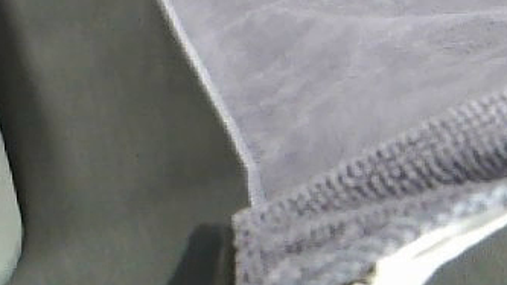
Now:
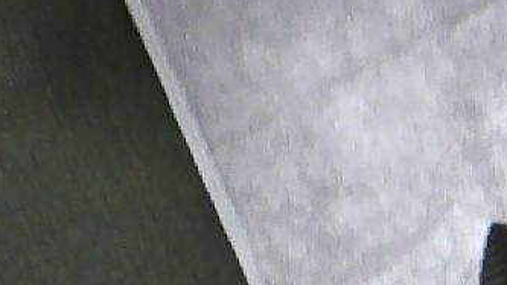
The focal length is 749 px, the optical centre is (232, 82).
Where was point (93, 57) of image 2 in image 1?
[212, 158]
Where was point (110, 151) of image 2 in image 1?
[220, 213]
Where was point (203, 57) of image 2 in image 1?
[273, 159]
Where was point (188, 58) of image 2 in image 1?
[265, 160]
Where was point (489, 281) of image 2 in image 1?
on the gripper
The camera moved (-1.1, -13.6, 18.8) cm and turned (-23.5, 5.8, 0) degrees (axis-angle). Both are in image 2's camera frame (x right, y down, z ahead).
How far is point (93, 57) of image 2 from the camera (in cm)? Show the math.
Match in image 1: (212, 158)
Lens distortion: small
Corrected for the turn = (212, 158) rotated by (23.5, -5.8, 0) degrees = (132, -158)
Disparity in y = -158 - 57 = -215 px
Pixels from centre = -158 - 82 = -240 px
Depth = (focal length * move down - pixels from centre * move ahead) / disparity = (749 * (-13.6) - (-240) * 18.8) / (-215) = (-10186.4 - (-4512)) / (-215) = -5674.4 / (-215) = 26.4 cm
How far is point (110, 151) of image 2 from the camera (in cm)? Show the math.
Match in image 1: (220, 213)
Lens distortion: small
Corrected for the turn = (220, 213) rotated by (23.5, -5.8, 0) degrees = (142, -99)
Disparity in y = -99 - 151 = -250 px
Pixels from centre = -99 - 82 = -181 px
Depth = (focal length * move down - pixels from centre * move ahead) / disparity = (749 * (-13.6) - (-181) * 18.8) / (-250) = (-10186.4 - (-3402.8)) / (-250) = -6783.6 / (-250) = 27.1 cm
